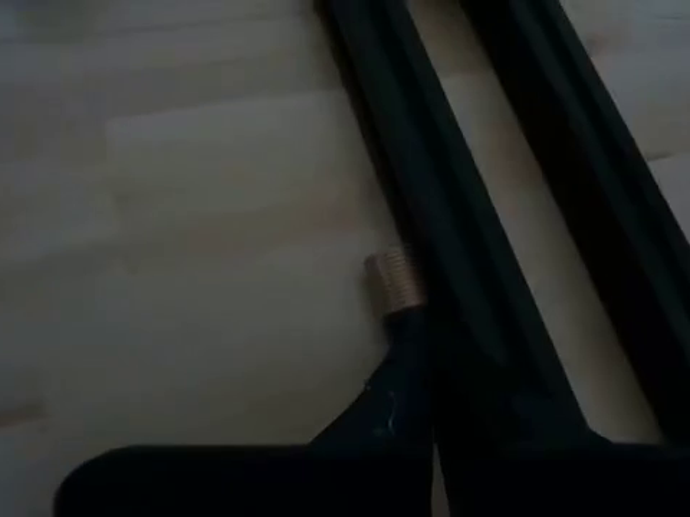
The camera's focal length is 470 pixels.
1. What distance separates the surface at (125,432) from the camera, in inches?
Around 4.3 inches.
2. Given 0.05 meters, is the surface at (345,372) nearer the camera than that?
No
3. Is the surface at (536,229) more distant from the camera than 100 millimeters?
Yes
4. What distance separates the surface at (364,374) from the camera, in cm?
Looks like 11.8 centimeters.
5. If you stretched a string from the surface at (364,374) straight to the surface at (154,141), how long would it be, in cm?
Roughly 8.6 centimeters.
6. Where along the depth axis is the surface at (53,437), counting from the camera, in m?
It's about 0.107 meters away.
